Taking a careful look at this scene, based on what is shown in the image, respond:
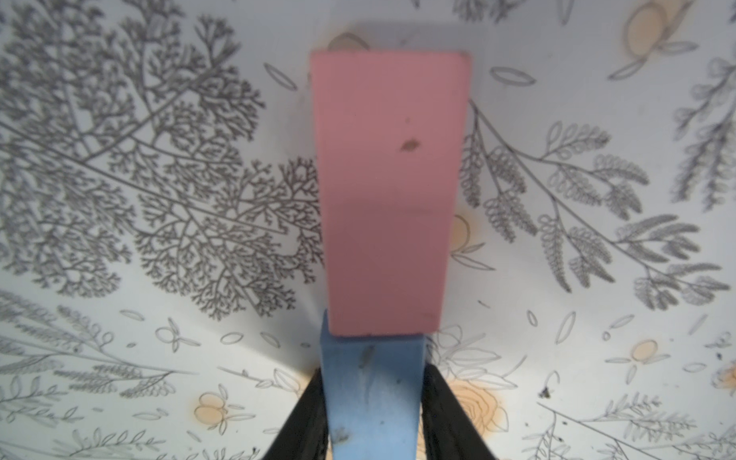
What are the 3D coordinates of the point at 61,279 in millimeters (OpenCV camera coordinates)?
(-87, 13, 78)

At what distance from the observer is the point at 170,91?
6.0 cm

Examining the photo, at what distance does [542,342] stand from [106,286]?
139 mm

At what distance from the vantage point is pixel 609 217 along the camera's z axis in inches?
2.98

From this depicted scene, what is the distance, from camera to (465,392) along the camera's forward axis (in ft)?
0.34

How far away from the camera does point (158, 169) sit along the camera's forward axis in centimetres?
6.7

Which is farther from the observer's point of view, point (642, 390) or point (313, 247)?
point (642, 390)

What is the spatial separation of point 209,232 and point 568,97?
9.7 centimetres

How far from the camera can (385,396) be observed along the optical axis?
0.259 feet

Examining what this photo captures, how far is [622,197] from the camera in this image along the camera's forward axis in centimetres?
7.3

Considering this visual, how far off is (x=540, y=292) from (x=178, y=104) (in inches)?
4.36

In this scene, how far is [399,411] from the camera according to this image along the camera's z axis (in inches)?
3.20

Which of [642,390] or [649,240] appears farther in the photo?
[642,390]

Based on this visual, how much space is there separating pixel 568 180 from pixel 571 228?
1.4 centimetres

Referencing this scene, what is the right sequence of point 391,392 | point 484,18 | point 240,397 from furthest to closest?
point 240,397 > point 391,392 > point 484,18

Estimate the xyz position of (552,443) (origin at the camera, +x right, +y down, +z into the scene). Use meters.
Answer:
(0.080, 0.087, 0.117)

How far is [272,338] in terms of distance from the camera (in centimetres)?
8.9

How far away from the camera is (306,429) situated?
0.234ft

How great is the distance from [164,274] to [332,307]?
5.2 cm

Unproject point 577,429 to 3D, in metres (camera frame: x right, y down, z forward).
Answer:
(0.089, 0.079, 0.113)

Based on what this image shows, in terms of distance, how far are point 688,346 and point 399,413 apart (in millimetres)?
110

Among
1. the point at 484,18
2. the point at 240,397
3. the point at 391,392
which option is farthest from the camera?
the point at 240,397

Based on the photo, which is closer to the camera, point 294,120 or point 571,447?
point 294,120
